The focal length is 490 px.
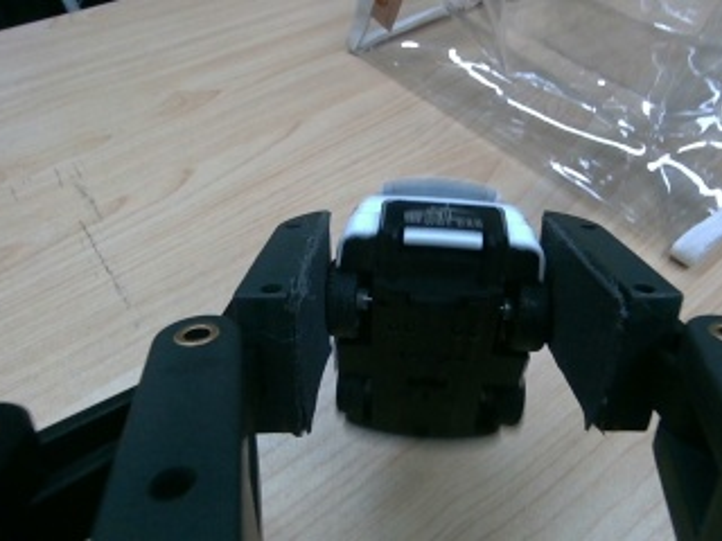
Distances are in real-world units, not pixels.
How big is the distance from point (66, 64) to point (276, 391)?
13.73 inches

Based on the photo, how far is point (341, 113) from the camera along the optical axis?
0.279 meters

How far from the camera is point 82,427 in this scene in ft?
0.232

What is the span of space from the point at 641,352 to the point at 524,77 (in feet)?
0.856

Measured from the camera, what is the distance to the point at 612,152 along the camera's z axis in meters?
0.242

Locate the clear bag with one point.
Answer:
(650, 102)

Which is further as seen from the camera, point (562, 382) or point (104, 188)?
point (104, 188)

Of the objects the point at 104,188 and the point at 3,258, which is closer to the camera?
the point at 3,258

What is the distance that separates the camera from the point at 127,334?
19.2 centimetres

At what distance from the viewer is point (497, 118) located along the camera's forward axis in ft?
0.874

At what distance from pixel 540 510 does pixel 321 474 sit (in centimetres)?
6.6

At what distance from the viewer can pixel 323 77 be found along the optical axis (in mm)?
306

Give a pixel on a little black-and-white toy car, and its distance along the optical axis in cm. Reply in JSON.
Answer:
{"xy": [438, 296], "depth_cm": 10.1}

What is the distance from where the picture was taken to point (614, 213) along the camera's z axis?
214 mm

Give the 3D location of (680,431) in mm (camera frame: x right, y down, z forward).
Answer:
(48, 24, 69)

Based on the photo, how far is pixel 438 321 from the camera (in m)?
0.102

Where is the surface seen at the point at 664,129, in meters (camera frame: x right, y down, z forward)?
(0.165, -0.077, 0.251)

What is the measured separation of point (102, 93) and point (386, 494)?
0.291 metres

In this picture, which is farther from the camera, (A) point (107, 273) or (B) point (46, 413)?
(A) point (107, 273)
